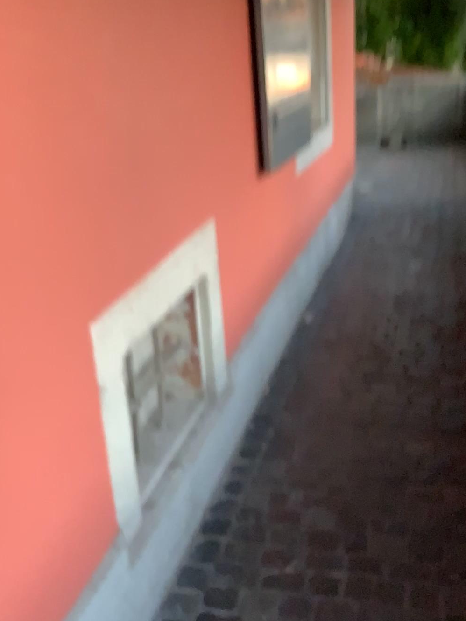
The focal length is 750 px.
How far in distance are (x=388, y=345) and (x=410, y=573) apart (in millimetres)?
1406

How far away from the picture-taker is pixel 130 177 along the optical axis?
1.71 meters

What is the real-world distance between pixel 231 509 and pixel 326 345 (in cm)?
120

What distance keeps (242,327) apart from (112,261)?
123 centimetres

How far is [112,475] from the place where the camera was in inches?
64.8

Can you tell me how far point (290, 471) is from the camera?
2331 millimetres

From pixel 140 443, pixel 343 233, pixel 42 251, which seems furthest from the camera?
pixel 343 233

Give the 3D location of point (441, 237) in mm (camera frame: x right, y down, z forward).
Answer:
(1265, -447, 4536)

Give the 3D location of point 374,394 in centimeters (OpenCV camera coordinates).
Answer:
(52, 31, 276)

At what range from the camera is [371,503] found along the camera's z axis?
7.05 ft

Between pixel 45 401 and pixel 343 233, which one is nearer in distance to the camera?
pixel 45 401

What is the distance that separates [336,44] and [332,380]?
8.60 feet

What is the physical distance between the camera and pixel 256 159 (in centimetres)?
280

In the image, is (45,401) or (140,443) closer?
(45,401)

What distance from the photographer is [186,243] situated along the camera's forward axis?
2067 millimetres

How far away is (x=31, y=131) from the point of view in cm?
129

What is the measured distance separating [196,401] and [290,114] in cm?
138

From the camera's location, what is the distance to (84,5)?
1.46 m

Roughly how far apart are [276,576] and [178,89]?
129cm

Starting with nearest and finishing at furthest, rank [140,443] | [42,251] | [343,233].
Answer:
[42,251]
[140,443]
[343,233]

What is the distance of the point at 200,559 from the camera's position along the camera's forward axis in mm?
1985

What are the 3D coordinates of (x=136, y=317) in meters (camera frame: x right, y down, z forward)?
(-0.22, 0.02, 1.75)
